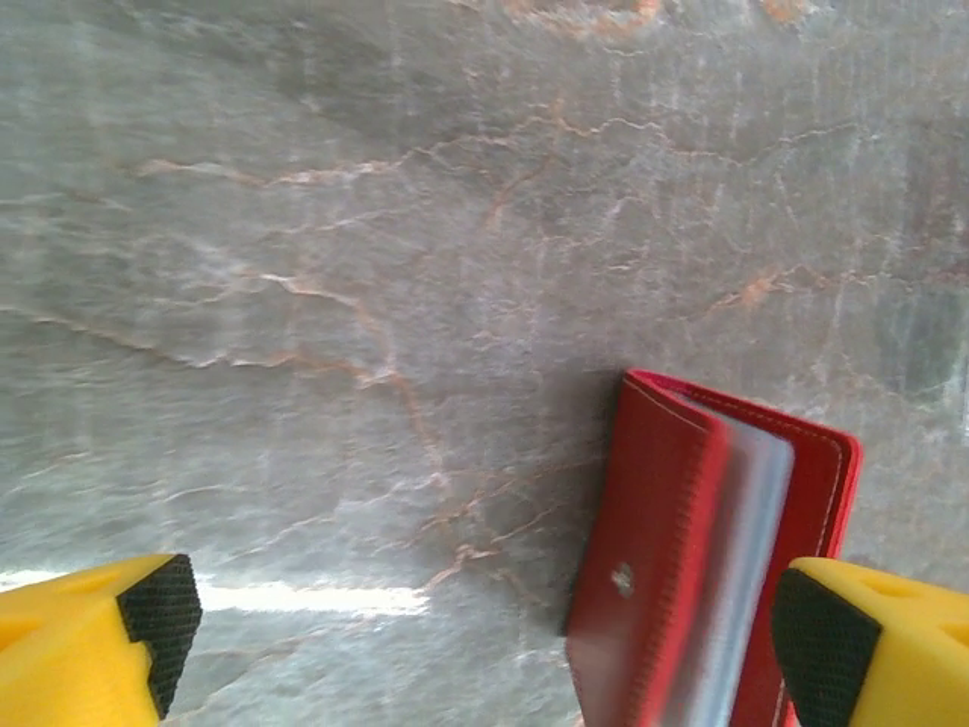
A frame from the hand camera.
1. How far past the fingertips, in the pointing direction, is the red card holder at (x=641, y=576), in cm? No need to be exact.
6 centimetres
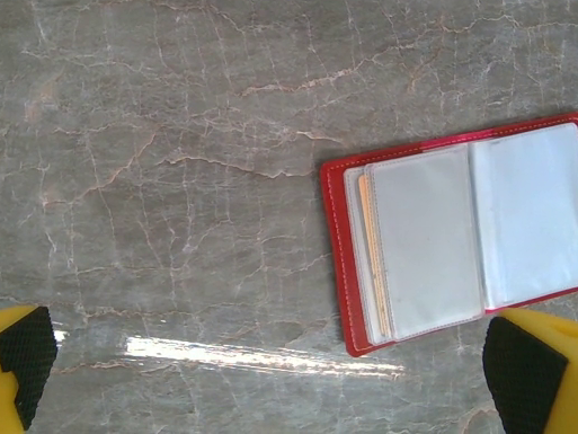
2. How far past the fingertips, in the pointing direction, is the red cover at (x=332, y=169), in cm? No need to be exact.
13 centimetres
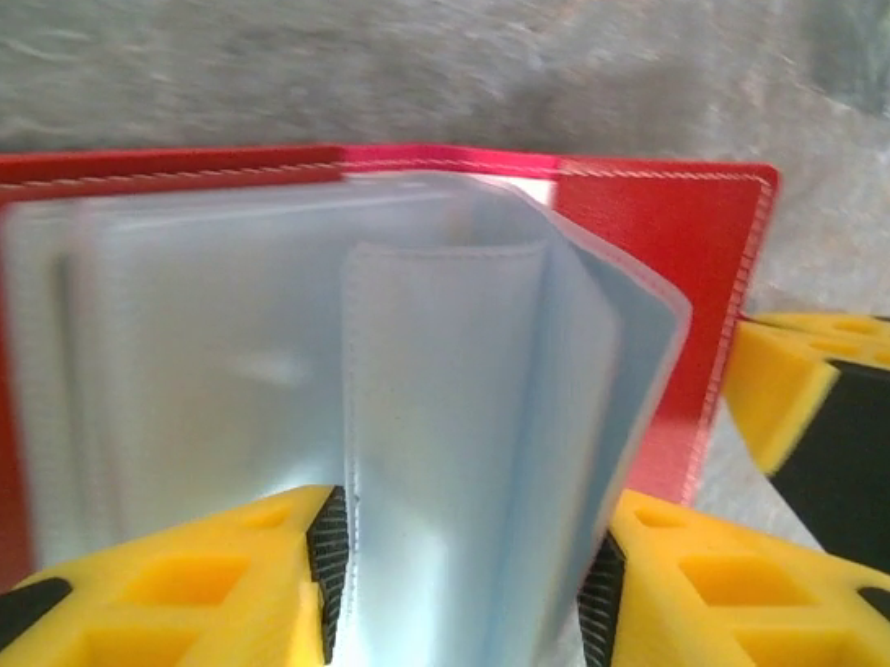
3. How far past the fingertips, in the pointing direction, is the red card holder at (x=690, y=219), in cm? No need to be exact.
6 centimetres
